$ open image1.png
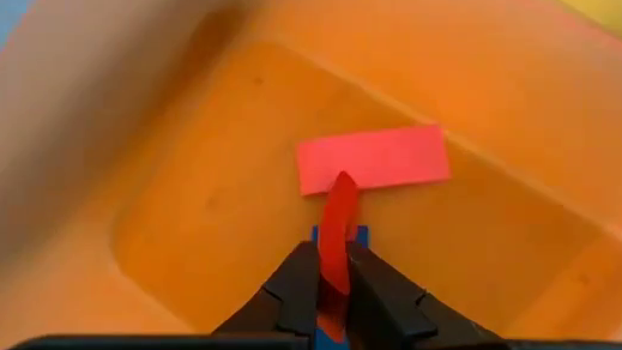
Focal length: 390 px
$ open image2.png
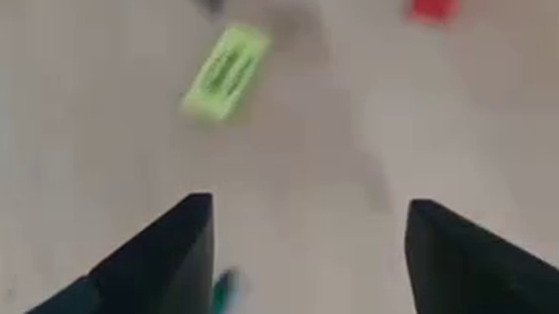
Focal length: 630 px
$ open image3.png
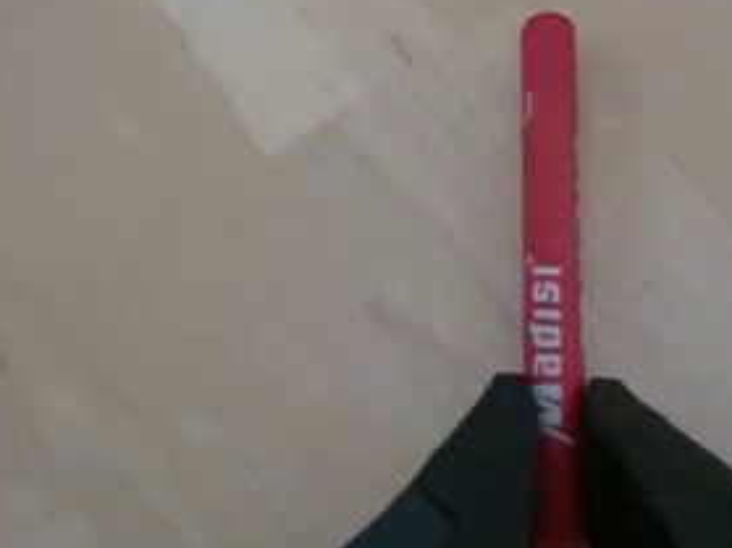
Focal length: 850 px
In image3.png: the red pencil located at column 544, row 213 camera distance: 9 cm
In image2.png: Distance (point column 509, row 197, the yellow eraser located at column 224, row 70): 13 cm
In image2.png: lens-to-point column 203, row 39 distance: 29 cm
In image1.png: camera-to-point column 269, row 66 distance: 15 cm
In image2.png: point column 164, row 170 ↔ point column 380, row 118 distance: 10 cm
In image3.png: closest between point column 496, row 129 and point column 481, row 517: point column 481, row 517
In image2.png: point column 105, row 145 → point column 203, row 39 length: 7 cm
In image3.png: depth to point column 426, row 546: 7 cm
